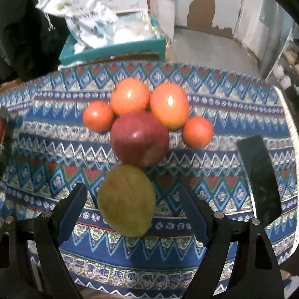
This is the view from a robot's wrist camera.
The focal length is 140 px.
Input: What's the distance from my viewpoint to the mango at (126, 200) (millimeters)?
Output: Roughly 128 millimeters from the viewpoint.
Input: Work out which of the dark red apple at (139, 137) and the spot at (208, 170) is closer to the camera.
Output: Pretty sure it's the dark red apple at (139, 137).
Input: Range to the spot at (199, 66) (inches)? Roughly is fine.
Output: It's 10 inches away.
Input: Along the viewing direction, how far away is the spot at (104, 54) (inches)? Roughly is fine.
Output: Its depth is about 14 inches.
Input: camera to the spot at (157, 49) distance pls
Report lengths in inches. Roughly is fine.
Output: It's 15 inches away.
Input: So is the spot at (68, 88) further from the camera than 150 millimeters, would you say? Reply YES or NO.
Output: YES
